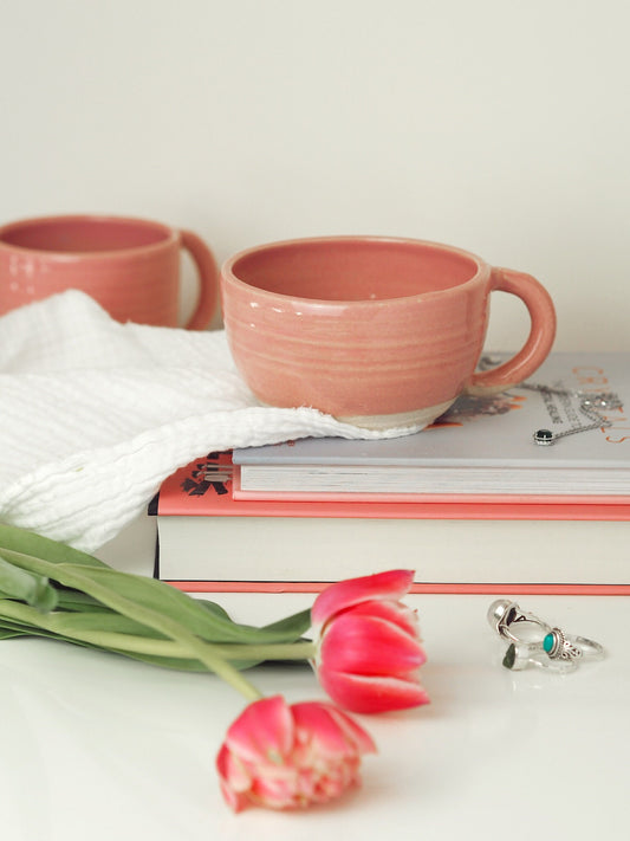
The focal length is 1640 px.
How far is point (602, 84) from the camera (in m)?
0.91
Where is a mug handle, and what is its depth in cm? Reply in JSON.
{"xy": [533, 341], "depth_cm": 72.6}
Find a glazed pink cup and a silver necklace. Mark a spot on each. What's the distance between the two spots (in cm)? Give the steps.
Glazed pink cup: at (372, 327), depth ≈ 65.8 cm
Silver necklace: at (584, 407), depth ≈ 72.9 cm
Difference across the image ≈ 10.2 cm
Depth difference = 72.9 - 65.8 = 7.1 cm
Distance = √(difference across the image² + depth difference²) = √(10.2² + 7.1²) = 12.4 cm
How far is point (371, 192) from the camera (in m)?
0.94
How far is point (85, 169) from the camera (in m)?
0.96
